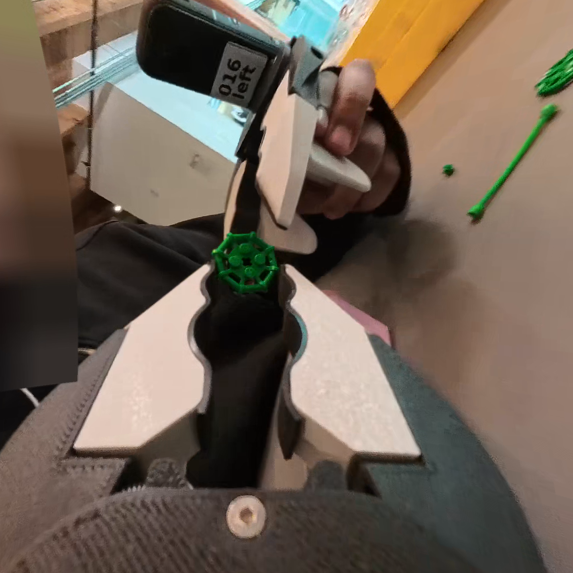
What depth would a depth sensor at the camera report for the spot at pixel (331, 377)? 8.0cm.
How far off is the spot at pixel (161, 4) from the spot at pixel (372, 287)? 23.0cm.
What's the camera depth reading for the spot at pixel (161, 4)? 17.4cm.
Order the spot at pixel (483, 175) and the spot at pixel (372, 287) by distance to the camera: which is closest? The spot at pixel (483, 175).
